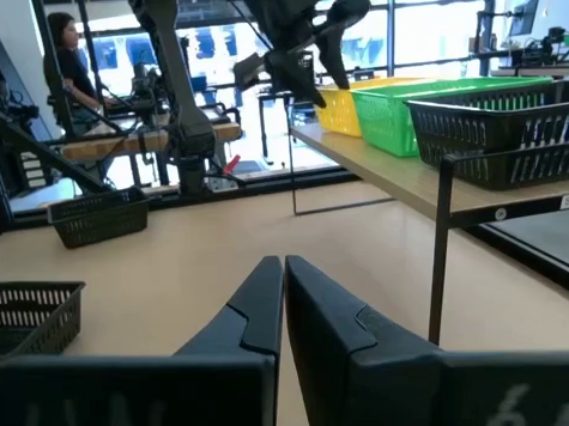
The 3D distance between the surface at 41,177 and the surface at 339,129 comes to 62.9 centimetres.
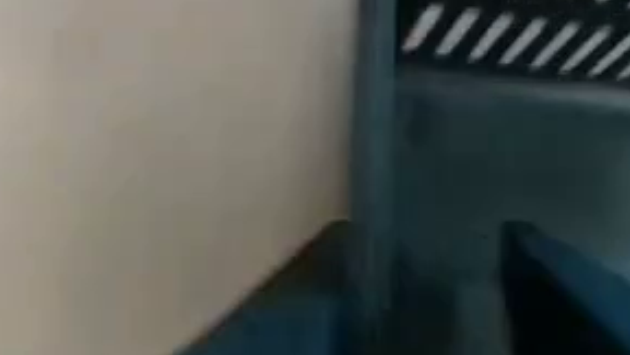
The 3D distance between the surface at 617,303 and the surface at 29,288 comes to 8.9 centimetres.
